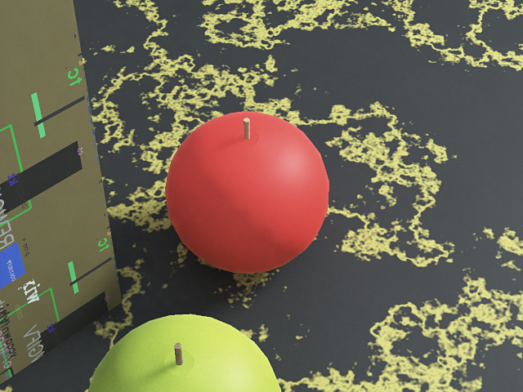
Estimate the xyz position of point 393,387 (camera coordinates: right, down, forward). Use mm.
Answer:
(55, 80, 419)

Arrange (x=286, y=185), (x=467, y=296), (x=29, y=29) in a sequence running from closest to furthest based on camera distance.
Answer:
1. (x=29, y=29)
2. (x=286, y=185)
3. (x=467, y=296)

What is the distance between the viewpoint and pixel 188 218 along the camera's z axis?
42.5 cm

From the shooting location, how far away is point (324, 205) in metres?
0.44

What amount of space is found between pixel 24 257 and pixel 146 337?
0.06m

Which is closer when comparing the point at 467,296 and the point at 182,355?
the point at 182,355

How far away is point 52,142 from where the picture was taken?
14.14 inches

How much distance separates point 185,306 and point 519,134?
203mm

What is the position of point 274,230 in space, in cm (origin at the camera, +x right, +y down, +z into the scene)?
(0.6, 1.5, 41.9)

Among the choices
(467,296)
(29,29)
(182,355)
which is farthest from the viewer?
(467,296)

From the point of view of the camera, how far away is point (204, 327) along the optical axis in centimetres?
36.3

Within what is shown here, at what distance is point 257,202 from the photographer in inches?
16.29

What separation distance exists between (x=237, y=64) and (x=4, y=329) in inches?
8.85

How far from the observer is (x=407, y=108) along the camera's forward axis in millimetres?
538

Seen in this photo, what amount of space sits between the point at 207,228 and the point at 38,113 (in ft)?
0.33

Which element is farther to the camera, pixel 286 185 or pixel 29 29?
pixel 286 185

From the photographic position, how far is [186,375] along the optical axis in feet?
1.13

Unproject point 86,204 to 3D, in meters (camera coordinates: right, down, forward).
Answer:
(-0.069, 0.003, 0.392)

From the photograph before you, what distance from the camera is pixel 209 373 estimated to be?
1.135 ft

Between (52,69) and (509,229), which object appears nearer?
(52,69)

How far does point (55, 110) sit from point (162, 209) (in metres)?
0.14

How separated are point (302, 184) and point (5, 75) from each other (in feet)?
0.47

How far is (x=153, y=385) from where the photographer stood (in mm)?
343
